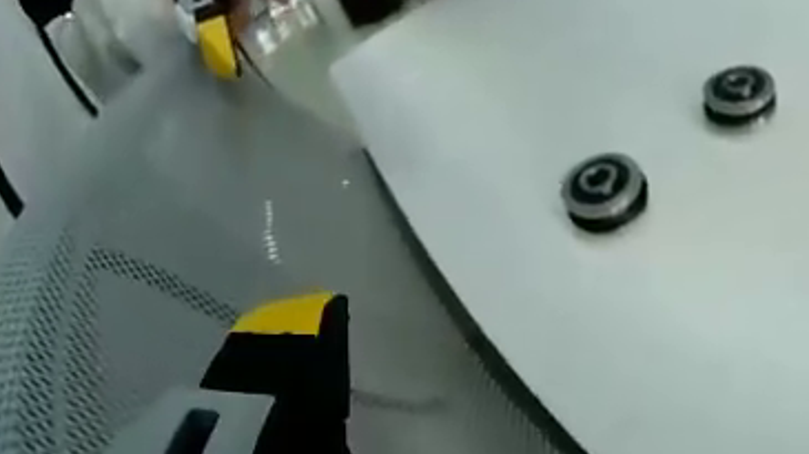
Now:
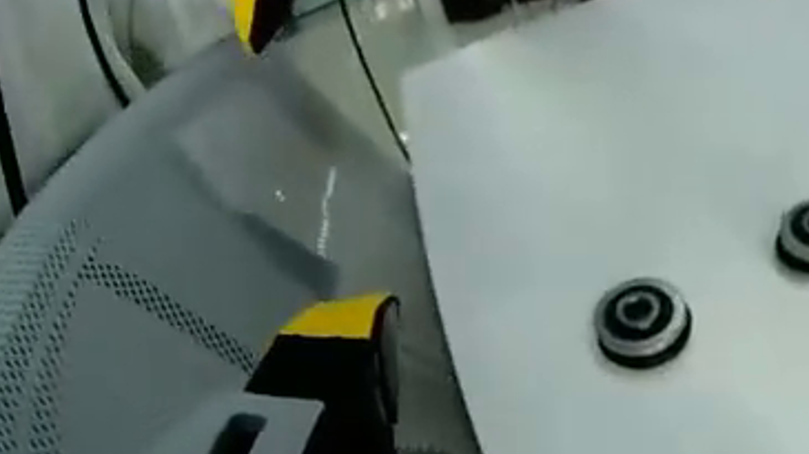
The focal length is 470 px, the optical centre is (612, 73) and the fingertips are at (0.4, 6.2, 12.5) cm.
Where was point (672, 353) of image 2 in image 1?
[634, 212]
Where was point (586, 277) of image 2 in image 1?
[541, 163]
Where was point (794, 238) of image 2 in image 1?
[717, 99]
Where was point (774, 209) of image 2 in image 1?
[696, 83]
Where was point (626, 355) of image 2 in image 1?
[593, 218]
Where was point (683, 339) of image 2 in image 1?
[642, 198]
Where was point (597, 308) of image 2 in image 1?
[563, 184]
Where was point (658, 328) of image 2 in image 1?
[618, 190]
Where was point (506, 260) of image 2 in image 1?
[467, 176]
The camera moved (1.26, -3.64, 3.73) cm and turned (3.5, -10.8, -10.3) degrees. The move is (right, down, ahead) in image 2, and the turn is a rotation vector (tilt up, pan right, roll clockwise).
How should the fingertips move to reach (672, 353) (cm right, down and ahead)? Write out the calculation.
Same point in image 1: (634, 212)
Lens distortion: too large to triangulate
Estimated depth: about 17.6 cm
Right of the camera: about 2.6 cm
Down from the camera: about 12.1 cm
Offset = (right, down, depth) - fingertips = (2.6, 12.1, 17.6) - (0.4, 6.2, 12.5) = (2.2, 5.9, 5.1) cm
Between the fingers? no
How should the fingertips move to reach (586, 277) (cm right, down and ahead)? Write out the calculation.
Same point in image 1: (541, 163)
Lens distortion: too large to triangulate
Estimated depth: about 23.7 cm
Right of the camera: about -1.4 cm
Down from the camera: about 11.0 cm
Offset = (right, down, depth) - fingertips = (-1.4, 11.0, 23.7) - (0.4, 6.2, 12.5) = (-1.8, 4.8, 11.2) cm
Between the fingers? no
